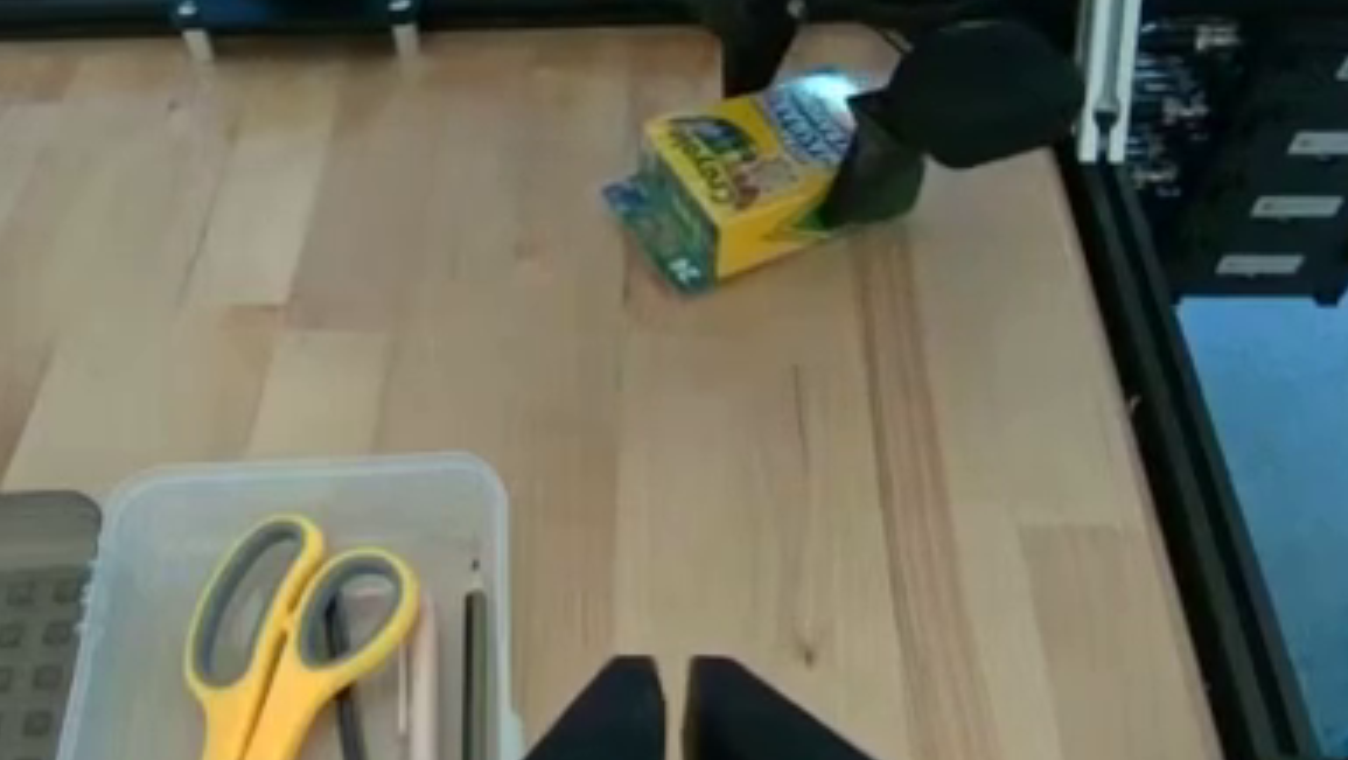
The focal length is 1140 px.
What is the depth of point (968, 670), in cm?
36.8
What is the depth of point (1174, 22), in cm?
53.0
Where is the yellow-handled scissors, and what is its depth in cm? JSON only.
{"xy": [267, 677], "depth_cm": 35.3}
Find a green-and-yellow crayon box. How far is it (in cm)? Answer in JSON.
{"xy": [719, 197], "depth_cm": 44.3}
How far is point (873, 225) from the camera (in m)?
0.482
